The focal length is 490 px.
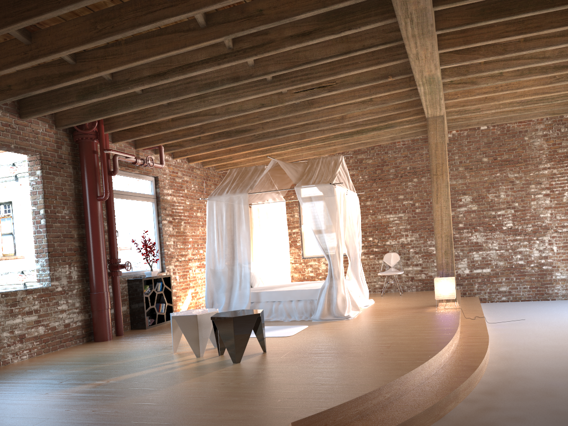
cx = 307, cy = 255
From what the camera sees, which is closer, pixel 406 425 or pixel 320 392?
pixel 406 425

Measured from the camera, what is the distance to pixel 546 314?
329 inches

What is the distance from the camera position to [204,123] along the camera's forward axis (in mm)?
7572

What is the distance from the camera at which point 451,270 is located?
7980 mm

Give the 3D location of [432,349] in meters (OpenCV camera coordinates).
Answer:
(1.29, 0.97, 5.07)

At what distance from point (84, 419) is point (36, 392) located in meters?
1.22

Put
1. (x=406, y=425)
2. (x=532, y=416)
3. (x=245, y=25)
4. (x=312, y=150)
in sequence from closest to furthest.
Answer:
(x=406, y=425) < (x=532, y=416) < (x=245, y=25) < (x=312, y=150)

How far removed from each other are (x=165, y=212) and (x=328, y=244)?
3.54 metres

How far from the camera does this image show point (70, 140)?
7147 millimetres

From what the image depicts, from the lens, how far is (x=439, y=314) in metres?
7.29

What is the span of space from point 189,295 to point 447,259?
16.9ft

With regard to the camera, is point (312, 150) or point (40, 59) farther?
point (312, 150)

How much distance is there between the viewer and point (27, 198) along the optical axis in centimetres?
2002

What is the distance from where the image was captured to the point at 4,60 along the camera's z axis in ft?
16.0

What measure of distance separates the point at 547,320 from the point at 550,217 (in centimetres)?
295

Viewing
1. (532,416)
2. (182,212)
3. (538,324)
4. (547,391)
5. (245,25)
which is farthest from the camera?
(182,212)

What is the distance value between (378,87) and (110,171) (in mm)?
4260

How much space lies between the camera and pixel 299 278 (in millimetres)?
11547

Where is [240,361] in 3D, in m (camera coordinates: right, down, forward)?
(-0.70, 1.11, 5.11)

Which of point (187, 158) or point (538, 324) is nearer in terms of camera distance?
point (538, 324)

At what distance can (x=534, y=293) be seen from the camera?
1004 cm

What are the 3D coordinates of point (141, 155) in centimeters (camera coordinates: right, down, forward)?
(-299, -179, 873)

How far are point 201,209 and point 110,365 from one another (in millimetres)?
5636
